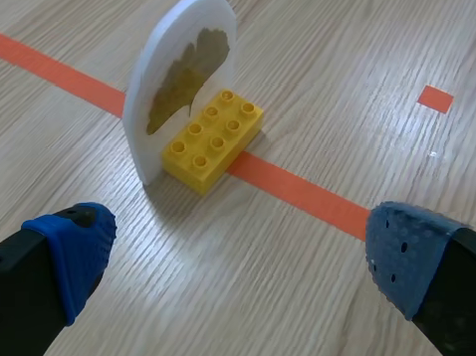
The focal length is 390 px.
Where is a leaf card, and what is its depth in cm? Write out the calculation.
Location: (180, 87)
Opposite edges: (127, 137), (230, 9)
Apparent size = sqrt((230 - 127)^2 + (137 - 9)^2) = 164 px
Actual size ≈ 8.4 cm
Distance = focal length * actual size / apparent size = 390 * 8.4 / 164 = 20.0 cm
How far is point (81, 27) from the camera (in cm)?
32.0
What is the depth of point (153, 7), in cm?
32.8
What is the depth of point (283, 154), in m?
0.251
